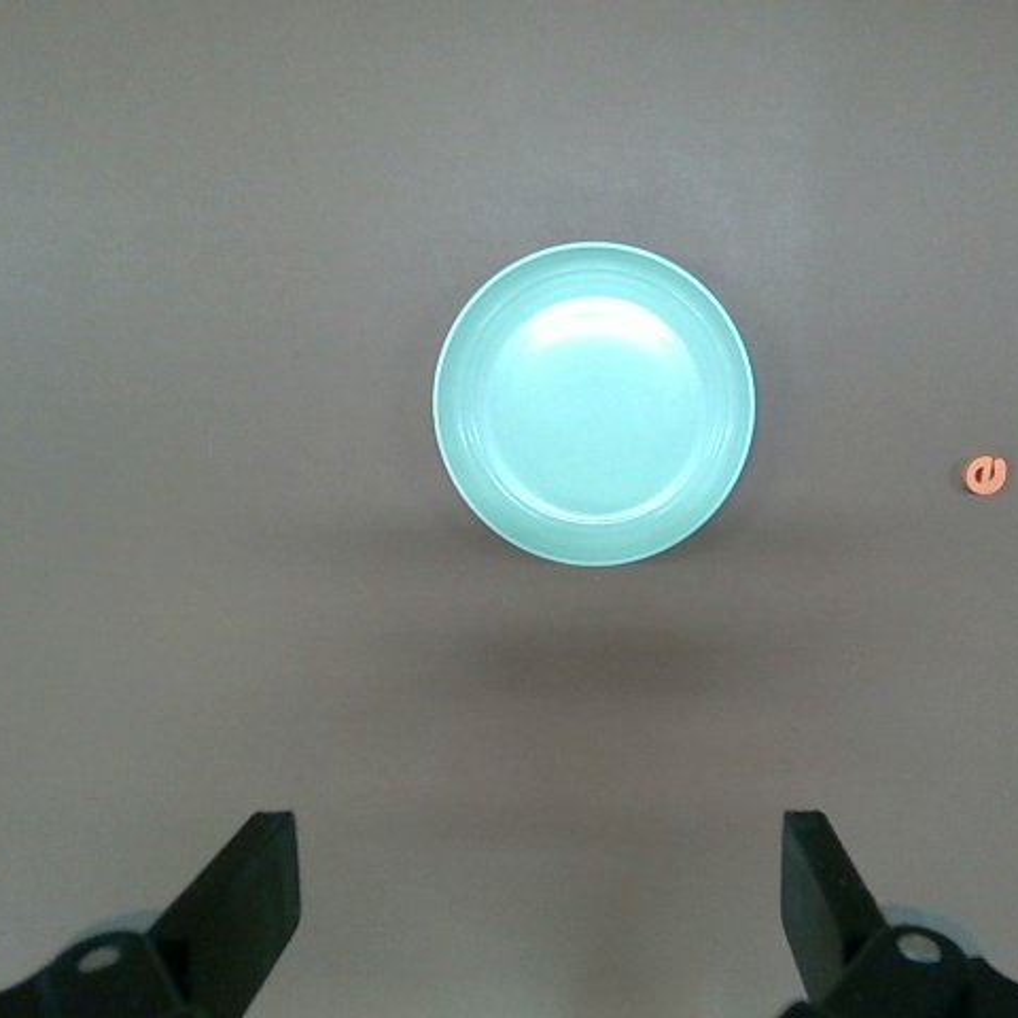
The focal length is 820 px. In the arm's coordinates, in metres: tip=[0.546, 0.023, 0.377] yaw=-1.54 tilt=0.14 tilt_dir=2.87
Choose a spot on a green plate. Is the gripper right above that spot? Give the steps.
Green plate: pixel (594, 406)
Where the gripper would land: (602, 484)
Offset right in the image ≈ -0.003 m
Offset up in the image ≈ 0.050 m
Image right, in the arm's axes = (cos(yaw), sin(yaw)) = (cos(-1.54), sin(-1.54)) = (0.031, -1.000)
Image up, in the arm's axes = (-sin(yaw), cos(yaw)) = (1.000, 0.031)
Move = offset right · image right + offset up · image up = -0.003 · (0.031, -1.000) + 0.050 · (1.000, 0.031) = (0.050, 0.005) m
Goal = tip + move = (0.546, 0.023) + (0.050, 0.005) = (0.596, 0.028) m
Length of the move = √(0.050² + 0.005²) = 0.050 m
Lined up (within 0.02 m)? 0.050 ≥ 0.02, so no
